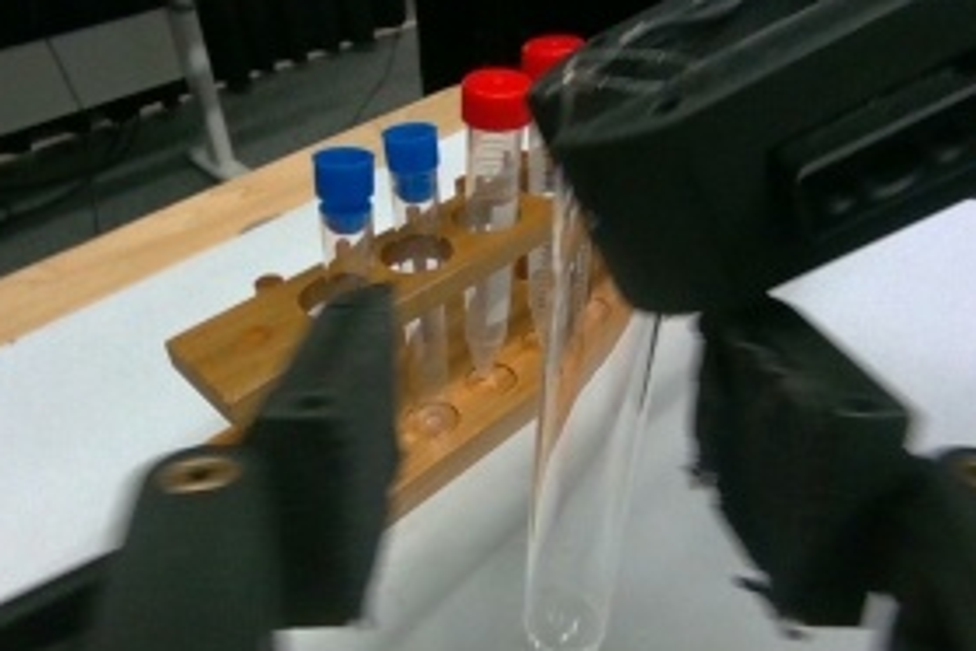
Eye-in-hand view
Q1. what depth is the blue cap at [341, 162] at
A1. 19.7 centimeters

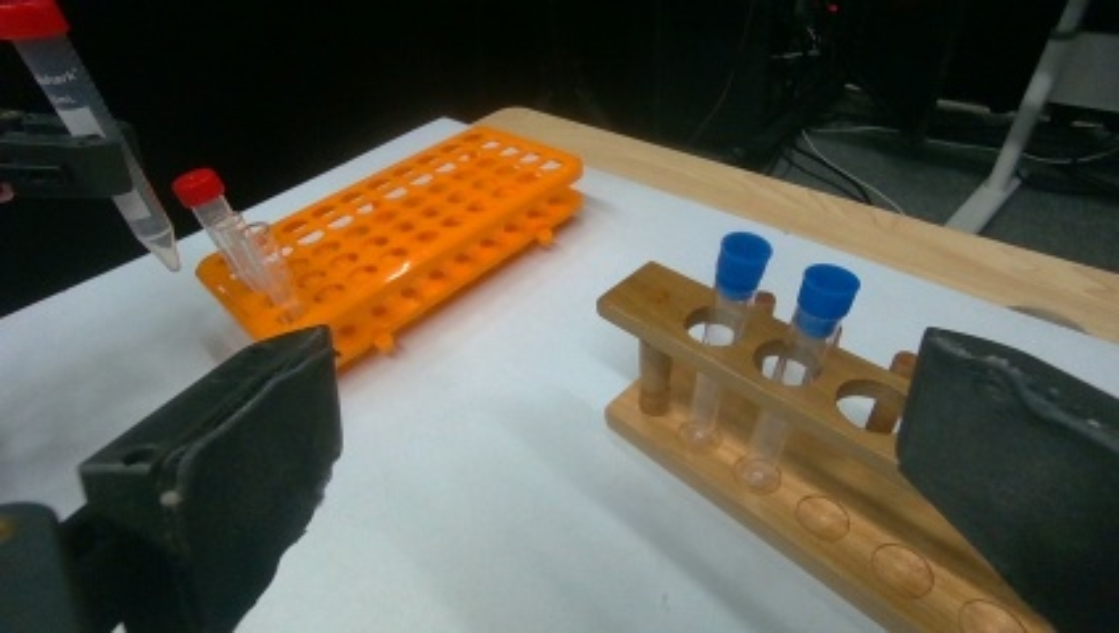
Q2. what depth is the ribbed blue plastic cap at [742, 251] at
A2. 18.3 centimeters

